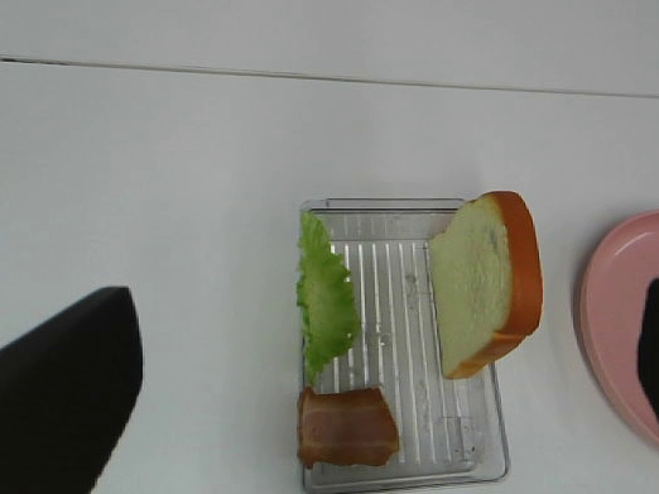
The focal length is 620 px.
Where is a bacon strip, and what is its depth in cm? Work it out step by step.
Position in the image: (346, 427)
Endpoints: (298, 427), (395, 427)
Size in the image = 395 - 298 = 97 px
Actual size ≈ 7.0 cm
Depth = focal length * actual size / size in the image = 620 * 7.0 / 97 = 44.7 cm
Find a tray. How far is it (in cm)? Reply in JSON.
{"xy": [450, 423], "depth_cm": 45.4}
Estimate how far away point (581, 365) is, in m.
0.492
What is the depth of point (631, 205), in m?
0.571
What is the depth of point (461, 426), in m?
0.454
